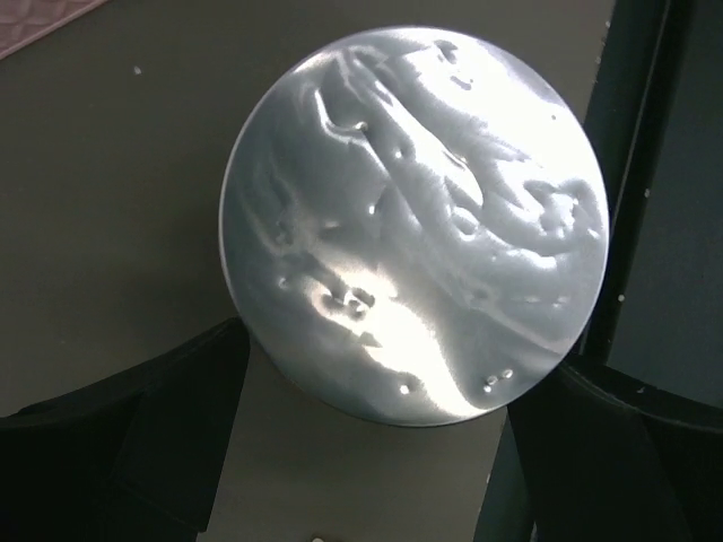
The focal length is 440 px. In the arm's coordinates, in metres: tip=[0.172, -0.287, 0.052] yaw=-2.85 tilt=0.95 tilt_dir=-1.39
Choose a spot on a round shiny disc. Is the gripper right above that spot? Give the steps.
Round shiny disc: at (415, 208)
Going straight down, the gripper lands at: (370, 328)
Offset right in the image: about 0.000 m
Offset up in the image: about 0.026 m
Image right, in the arm's axes = (cos(yaw), sin(yaw)) = (cos(-2.85), sin(-2.85)) = (-0.958, -0.287)
Image up, in the arm's axes = (-sin(yaw), cos(yaw)) = (0.287, -0.958)
Move = offset right * image right + offset up * image up = 0.000 * (-0.958, -0.287) + 0.026 * (0.287, -0.958) = (0.007, -0.025) m
New position = tip + move = (0.172, -0.287) + (0.007, -0.025) = (0.179, -0.312) m
Length of the move = sqrt(0.007^2 + (-0.025)^2) = 0.026 m
Lined up (within 0.02 m)? 0.026 >= 0.02, so no
